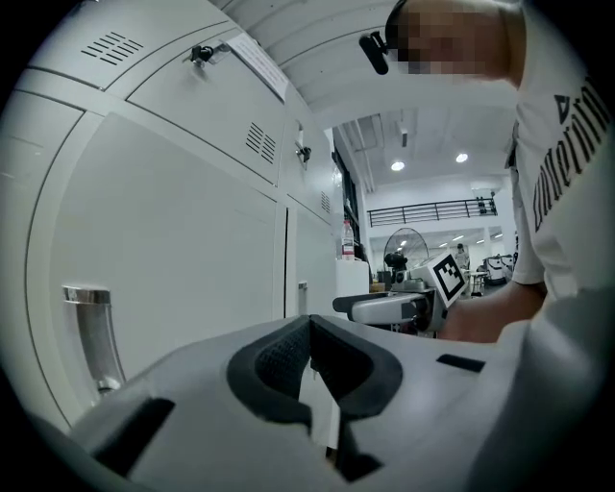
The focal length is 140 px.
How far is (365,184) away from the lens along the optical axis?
5.556 meters

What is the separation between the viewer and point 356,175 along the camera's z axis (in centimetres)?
478.4

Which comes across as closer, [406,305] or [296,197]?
[406,305]

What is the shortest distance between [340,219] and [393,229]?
5568mm

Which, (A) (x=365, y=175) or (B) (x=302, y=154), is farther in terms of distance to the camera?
(A) (x=365, y=175)

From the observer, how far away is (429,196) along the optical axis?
4672 mm

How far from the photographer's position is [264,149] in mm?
235

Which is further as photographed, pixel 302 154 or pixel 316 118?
pixel 316 118

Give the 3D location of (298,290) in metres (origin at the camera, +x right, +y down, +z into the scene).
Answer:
(-0.020, 0.092, 0.286)

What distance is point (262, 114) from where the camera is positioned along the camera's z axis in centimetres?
22.9

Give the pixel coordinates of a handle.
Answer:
[91,327]

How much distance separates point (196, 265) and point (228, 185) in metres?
0.109

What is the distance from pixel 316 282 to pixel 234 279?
0.754 ft

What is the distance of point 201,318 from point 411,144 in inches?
230.39

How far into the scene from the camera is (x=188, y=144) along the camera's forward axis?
12.0cm

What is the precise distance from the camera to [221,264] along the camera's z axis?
15.7 centimetres

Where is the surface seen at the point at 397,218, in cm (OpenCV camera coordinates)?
(361.1, -109.4, 532.2)

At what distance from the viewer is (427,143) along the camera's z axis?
3.295 metres
